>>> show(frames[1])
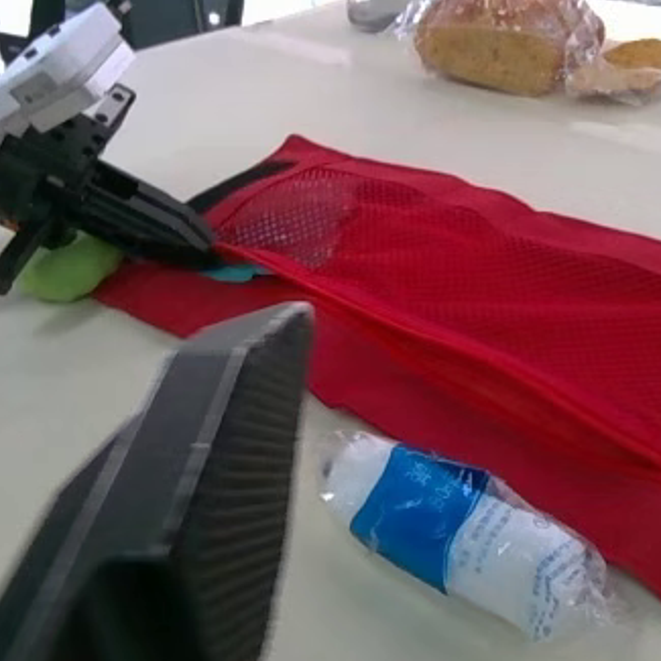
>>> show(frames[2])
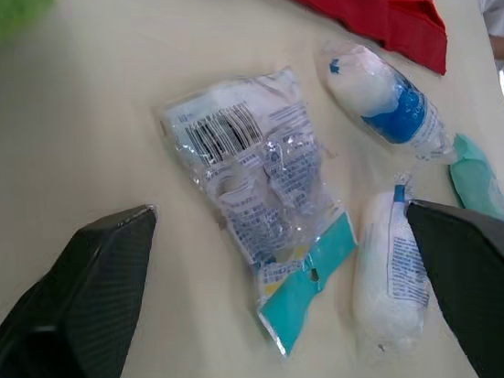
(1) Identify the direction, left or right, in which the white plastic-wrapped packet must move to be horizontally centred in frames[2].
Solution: Left.
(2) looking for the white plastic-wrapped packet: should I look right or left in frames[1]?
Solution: Right.
